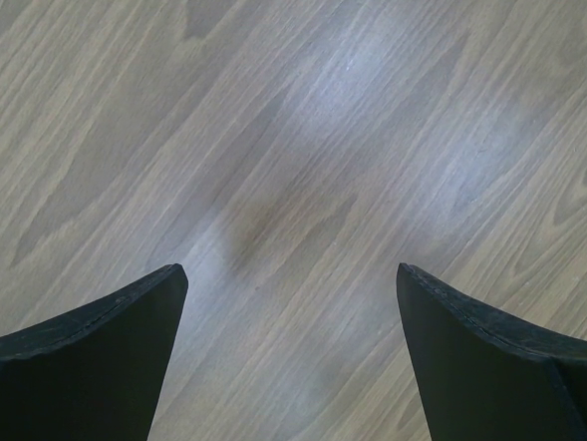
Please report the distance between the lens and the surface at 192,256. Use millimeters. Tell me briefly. The range from the camera to the surface at 192,256 is 269 mm.
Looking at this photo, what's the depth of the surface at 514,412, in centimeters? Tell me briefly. From the lens, the surface at 514,412 is about 7 cm away.
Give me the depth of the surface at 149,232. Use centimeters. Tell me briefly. The camera sees the surface at 149,232 at a depth of 27 cm.
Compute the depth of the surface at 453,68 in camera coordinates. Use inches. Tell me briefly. From the lens, the surface at 453,68 is about 10 in away.
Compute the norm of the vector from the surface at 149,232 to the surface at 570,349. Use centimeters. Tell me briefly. Straight-line distance, the surface at 149,232 to the surface at 570,349: 25 cm.
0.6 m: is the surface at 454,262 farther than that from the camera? No
